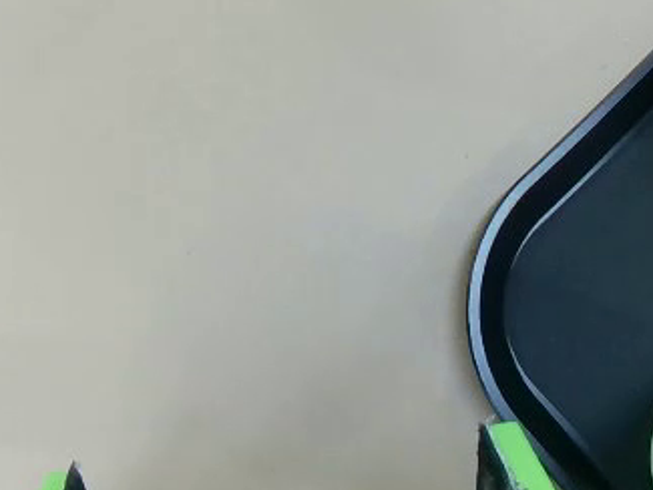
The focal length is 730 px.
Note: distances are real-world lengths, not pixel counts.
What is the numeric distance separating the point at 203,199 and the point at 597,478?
17.1 centimetres

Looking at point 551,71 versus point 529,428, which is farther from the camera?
point 551,71

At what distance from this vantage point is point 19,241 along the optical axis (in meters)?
0.262

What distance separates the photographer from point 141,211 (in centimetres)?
26.0

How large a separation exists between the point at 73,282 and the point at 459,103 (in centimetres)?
15.6

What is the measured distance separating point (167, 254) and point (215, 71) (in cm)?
7.1

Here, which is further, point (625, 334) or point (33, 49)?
point (33, 49)

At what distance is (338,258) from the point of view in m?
0.253

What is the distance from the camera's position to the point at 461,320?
247mm

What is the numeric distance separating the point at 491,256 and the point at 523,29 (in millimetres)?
89

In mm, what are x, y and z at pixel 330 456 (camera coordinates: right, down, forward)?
(2, 73, 244)

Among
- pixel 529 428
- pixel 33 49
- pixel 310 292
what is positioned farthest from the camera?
pixel 33 49

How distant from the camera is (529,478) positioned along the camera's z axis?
11.6 centimetres

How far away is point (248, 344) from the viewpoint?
25.1cm

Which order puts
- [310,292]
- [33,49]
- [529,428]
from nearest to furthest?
[529,428]
[310,292]
[33,49]

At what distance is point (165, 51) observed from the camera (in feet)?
0.881

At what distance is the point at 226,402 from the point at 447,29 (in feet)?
0.519

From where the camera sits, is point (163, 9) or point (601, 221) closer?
point (601, 221)

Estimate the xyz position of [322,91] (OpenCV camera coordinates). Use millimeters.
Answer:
(-1, -56, 262)

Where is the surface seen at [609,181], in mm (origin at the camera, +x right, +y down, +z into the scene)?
(102, -21, 247)

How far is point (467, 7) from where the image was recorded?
10.34 inches

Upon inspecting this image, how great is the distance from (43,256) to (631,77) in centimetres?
22.7

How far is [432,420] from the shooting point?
9.58 inches
